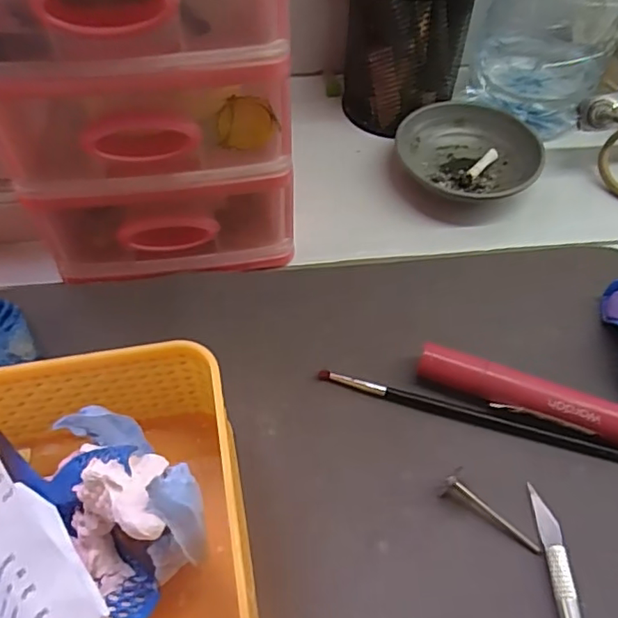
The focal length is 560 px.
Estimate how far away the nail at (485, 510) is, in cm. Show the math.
Endpoints: (441, 489), (542, 551)
Actual span: about 4.9 cm
Apparent span = sqrt((542 - 441)^2 + (551 - 489)^2) = 119 px
Distance from the camera = focal length * actual span / apparent span = 560 * 4.9 / 119 = 23.1 cm
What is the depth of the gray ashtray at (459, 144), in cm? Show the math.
Endpoints: (394, 150), (545, 150)
Actual span: about 9.5 cm
Apparent span = 545 - 394 = 151 px
Distance from the camera = focal length * actual span / apparent span = 560 * 9.5 / 151 = 35.2 cm
